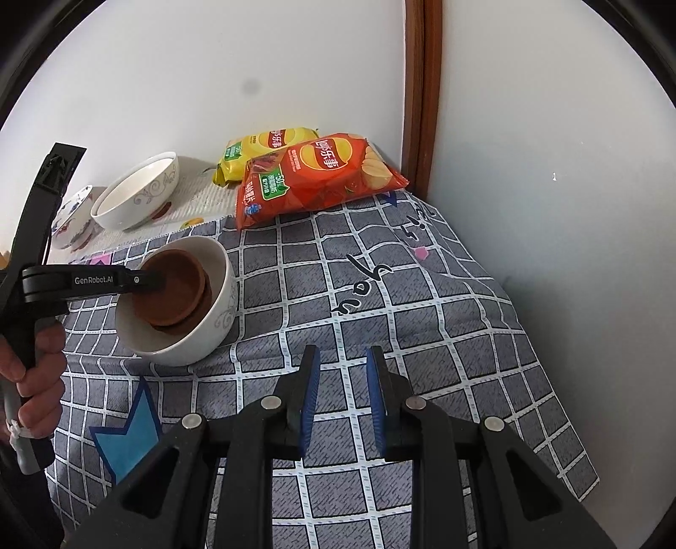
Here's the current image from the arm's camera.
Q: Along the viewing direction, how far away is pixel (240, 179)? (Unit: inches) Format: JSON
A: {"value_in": 14.2}
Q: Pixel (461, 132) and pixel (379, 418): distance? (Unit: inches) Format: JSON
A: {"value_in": 17.1}
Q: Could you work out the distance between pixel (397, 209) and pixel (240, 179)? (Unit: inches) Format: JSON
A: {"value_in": 9.6}
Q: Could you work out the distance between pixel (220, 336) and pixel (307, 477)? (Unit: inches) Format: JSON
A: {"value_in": 4.8}
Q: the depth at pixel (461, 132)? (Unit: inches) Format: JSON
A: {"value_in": 13.3}
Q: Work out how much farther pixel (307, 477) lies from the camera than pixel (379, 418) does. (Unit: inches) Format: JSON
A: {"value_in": 2.6}
